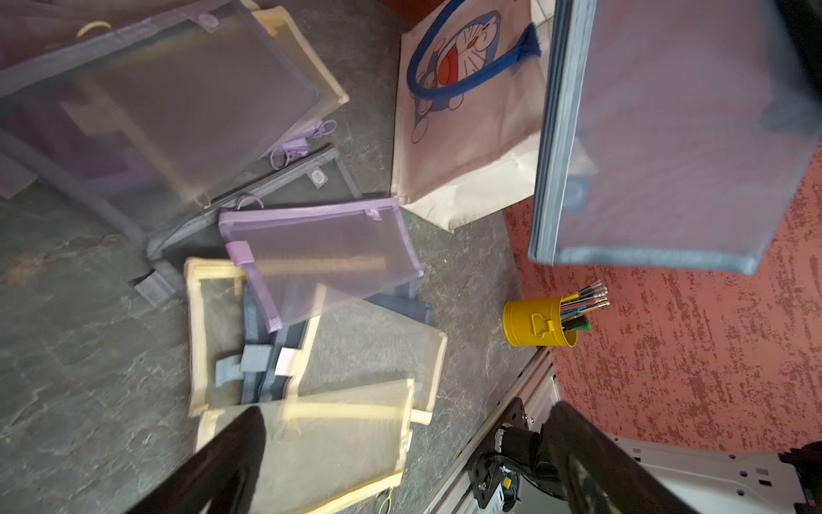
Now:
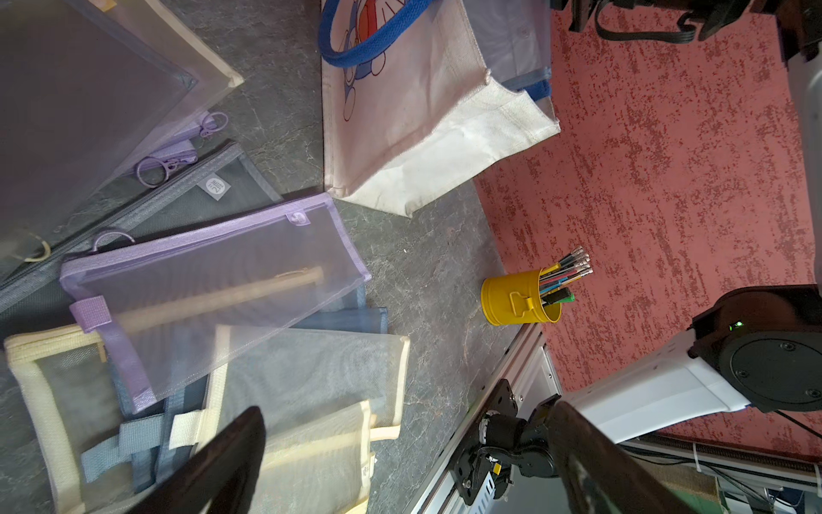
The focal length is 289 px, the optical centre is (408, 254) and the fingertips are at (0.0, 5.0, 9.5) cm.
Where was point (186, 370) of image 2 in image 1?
[293, 313]
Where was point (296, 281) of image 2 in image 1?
[366, 265]
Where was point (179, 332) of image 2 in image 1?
[291, 283]
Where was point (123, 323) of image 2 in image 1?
[258, 266]
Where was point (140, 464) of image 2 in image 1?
[248, 384]
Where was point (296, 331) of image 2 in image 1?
[366, 305]
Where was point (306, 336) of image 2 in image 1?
[373, 311]
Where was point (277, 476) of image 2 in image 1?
[338, 427]
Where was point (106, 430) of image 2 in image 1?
[228, 350]
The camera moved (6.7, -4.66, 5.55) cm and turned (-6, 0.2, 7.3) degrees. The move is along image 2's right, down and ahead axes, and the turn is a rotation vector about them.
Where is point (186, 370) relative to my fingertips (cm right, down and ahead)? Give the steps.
Match in image 1: (293, 313)
Lens distortion: small
Without the rotation = (293, 313) rotated by (6, -0.2, -7.3) degrees = (300, 296)
Parallax in x = 300 - 186 = 114 px
Pixels from centre = 300 - 408 = -108 px
Depth = (focal length * move right - pixels from centre * move ahead) / parallax = (289 * 6.7 - (-108) * 5.55) / 114 = (1936.3 - (-599.4)) / 114 = 2535.7 / 114 = 22.2 cm
Right of the camera: about -17.1 cm
Down from the camera: about 8.4 cm
From the fingertips = (right, down, depth) - fingertips = (-17.1, 8.4, 22.2) - (0.0, 5.0, 9.5) = (-17.1, 3.4, 12.7) cm
Between the fingers? no
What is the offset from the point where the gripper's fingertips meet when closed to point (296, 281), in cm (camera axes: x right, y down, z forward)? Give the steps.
Match in image 1: (366, 265)
Lens distortion: small
Without the rotation = (366, 265) rotated by (6, -0.2, -7.3) degrees = (365, 240)
Parallax in x = 365 - 296 = 69 px
Pixels from centre = 365 - 408 = -43 px
Depth = (focal length * move right - pixels from centre * move ahead) / parallax = (289 * 6.7 - (-43) * 5.55) / 69 = (1936.3 - (-238.65)) / 69 = 2174.95 / 69 = 31.5 cm
Right of the camera: about -12.3 cm
Down from the camera: about 2.8 cm
From the fingertips = (right, down, depth) - fingertips = (-12.3, 2.8, 31.5) - (0.0, 5.0, 9.5) = (-12.3, -2.2, 22.0) cm
Between the fingers? no
